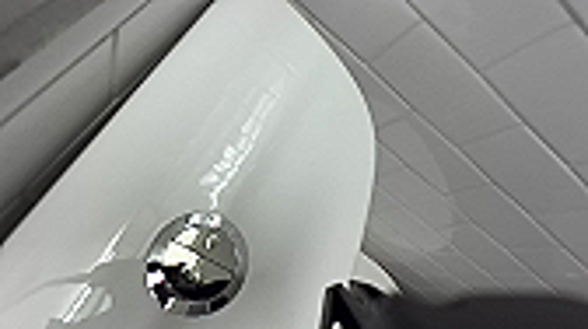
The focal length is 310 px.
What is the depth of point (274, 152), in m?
0.24
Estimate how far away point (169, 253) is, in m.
0.18
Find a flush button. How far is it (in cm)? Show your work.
Location: (197, 253)
Opposite edges: (148, 264), (246, 264)
Apparent size = 246 − 148 = 98 px
Actual size ≈ 5.7 cm
Distance from the camera = focal length × actual size ÷ apparent size = 310 × 5.7 ÷ 98 = 18.0 cm
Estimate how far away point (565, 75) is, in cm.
26.3
